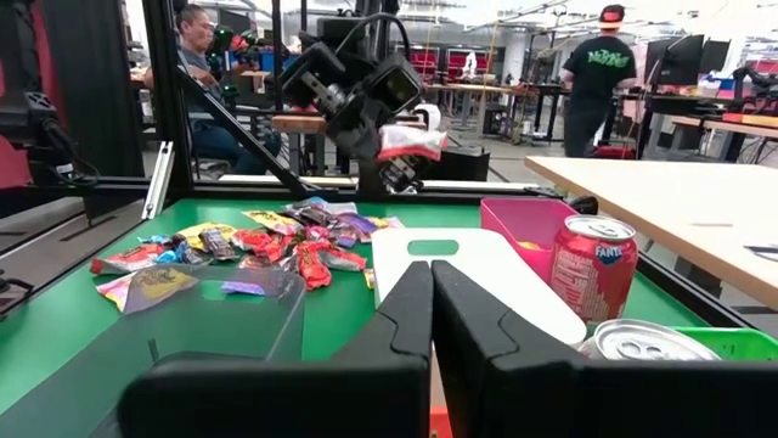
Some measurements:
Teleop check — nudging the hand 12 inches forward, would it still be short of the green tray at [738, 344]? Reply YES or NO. NO
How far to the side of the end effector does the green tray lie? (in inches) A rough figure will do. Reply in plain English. The lateral shift required before the jaws line up with the green tray is 11 inches to the right.
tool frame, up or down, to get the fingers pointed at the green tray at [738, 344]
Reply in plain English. In the gripper's frame, pointing straight at the green tray at [738, 344] requires the gripper to move down.
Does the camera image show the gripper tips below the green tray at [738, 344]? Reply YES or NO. NO.
